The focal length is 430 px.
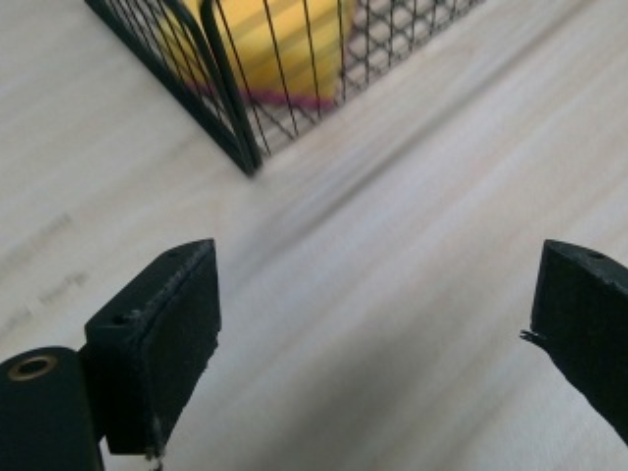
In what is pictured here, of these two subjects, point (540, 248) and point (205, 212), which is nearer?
point (540, 248)

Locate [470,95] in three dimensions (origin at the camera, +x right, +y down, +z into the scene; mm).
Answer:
(68, -61, 181)

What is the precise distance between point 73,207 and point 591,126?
0.712ft

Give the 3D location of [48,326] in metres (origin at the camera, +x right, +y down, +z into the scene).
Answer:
(-0.098, 0.034, 0.163)

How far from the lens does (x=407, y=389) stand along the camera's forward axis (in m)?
0.141

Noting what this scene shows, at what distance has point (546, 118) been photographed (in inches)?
6.78

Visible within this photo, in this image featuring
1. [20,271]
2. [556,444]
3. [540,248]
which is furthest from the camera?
[20,271]

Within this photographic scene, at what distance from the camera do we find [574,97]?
175 mm

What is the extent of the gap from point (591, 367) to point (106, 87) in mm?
218

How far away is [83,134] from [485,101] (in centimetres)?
17.8

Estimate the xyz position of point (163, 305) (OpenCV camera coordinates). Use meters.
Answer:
(-0.025, 0.012, 0.072)

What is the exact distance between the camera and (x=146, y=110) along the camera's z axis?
0.197 m

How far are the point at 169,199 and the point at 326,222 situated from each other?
66 mm

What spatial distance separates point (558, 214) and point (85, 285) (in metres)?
0.183

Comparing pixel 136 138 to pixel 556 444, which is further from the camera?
pixel 136 138

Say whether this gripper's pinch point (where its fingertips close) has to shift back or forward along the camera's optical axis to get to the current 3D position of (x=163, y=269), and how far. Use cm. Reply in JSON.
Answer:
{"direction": "back", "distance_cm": 3.0}

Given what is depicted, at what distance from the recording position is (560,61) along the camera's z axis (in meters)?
0.182

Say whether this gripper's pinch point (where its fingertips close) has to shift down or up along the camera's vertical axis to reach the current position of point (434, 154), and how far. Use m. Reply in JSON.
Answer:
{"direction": "up", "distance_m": 0.041}

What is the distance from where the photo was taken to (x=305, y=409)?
0.466 ft

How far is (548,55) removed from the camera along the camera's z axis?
0.184 metres

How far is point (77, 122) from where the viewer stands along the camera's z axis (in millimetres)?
198

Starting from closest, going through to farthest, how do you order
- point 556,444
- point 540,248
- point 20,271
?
point 556,444
point 540,248
point 20,271

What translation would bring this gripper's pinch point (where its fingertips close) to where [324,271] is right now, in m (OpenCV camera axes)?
(-0.012, 0.006, 0.046)

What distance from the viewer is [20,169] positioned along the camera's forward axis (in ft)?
0.628

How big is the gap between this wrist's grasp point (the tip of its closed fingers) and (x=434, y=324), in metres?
0.049

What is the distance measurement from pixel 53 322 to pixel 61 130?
8.8 cm

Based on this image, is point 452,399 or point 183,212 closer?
point 452,399
